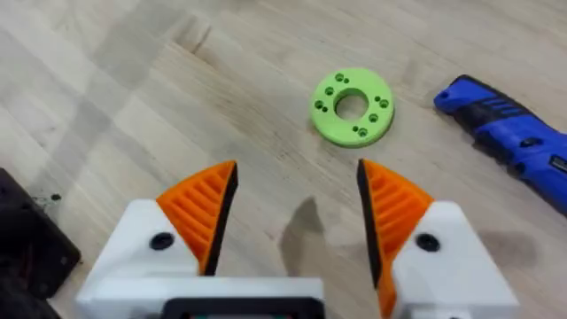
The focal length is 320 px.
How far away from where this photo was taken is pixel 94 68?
46.8 cm

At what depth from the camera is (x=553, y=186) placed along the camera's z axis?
280mm

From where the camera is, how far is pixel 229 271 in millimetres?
361

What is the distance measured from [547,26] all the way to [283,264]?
14.93 inches

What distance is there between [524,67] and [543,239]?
175 millimetres

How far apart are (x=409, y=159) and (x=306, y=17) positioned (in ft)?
0.719

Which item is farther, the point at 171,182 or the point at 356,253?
the point at 171,182

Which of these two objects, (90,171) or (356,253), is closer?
(356,253)

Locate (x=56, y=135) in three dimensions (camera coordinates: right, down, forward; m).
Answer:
(-0.326, -0.028, 0.457)

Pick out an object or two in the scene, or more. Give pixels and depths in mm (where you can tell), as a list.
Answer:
- screwdriver [513,140]: 294 mm
- ring disc [352,105]

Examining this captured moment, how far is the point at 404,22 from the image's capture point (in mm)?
380

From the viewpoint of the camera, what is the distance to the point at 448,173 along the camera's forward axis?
0.333 metres

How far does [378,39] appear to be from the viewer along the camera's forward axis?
38.2cm

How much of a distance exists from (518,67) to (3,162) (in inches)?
26.56

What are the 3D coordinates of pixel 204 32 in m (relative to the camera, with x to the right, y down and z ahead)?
(-0.112, -0.166, 0.439)

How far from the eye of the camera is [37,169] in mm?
452

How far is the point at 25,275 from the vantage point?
0.406 m
